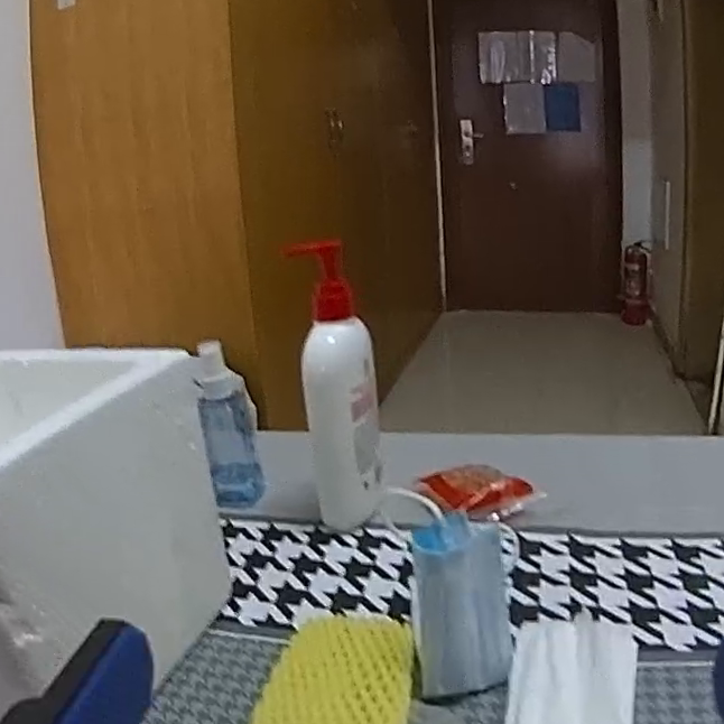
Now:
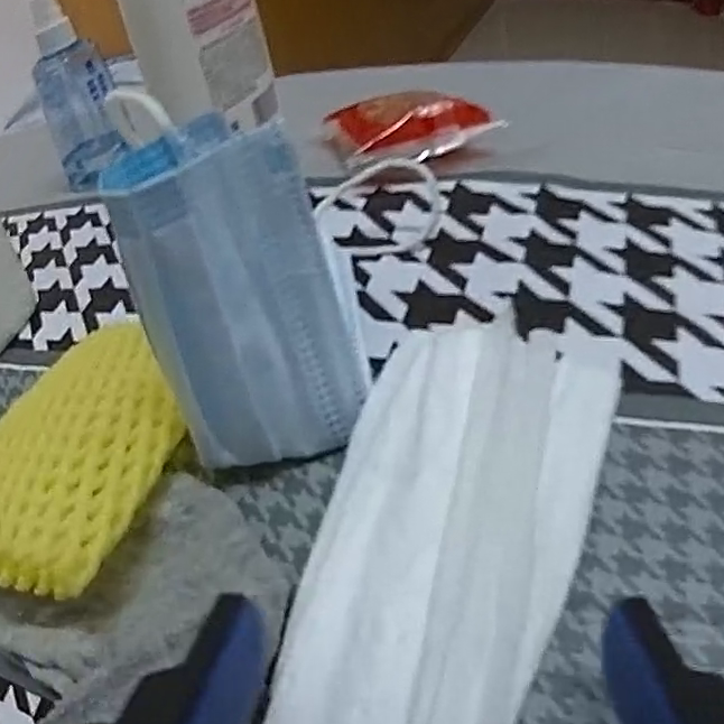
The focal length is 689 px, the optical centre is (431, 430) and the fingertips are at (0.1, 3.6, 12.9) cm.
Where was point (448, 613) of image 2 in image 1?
out of view
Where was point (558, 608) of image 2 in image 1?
out of view
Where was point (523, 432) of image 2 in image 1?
[603, 671]
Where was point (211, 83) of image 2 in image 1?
[356, 453]
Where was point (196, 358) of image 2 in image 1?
[447, 638]
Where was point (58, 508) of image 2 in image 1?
[374, 707]
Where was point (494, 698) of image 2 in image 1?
out of view
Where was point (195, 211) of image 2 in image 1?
[463, 564]
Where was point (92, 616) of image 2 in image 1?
out of view
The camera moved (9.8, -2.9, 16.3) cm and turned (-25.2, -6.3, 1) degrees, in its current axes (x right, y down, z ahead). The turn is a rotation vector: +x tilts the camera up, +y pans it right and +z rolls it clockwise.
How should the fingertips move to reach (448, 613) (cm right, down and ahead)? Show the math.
Same point in image 1: out of view, so can't triangulate
Estimated depth ≈ 13.0 cm
Right of the camera = (x − centre x) × depth / focal length = (448 − 431) × 13.0 / 689 = 0.3 cm
Down from the camera = (y − centre y) × depth / focal length = (613 − 430) × 13.0 / 689 = 3.5 cm
Offset = (right, down, depth) − fingertips = (0.3, 3.5, 13.0) − (0.1, 3.6, 12.9) = (0.2, -0.1, 0.1) cm
Between the fingers? yes
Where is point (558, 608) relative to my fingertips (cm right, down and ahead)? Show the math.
Same point in image 1: out of view, so can't triangulate
Estimated depth ≈ 14.5 cm
Right of the camera ≈ 2.8 cm
Down from the camera ≈ 3.9 cm
Offset = (right, down, depth) − fingertips = (2.8, 3.9, 14.5) − (0.1, 3.6, 12.9) = (2.7, 0.3, 1.6) cm
Between the fingers? maybe
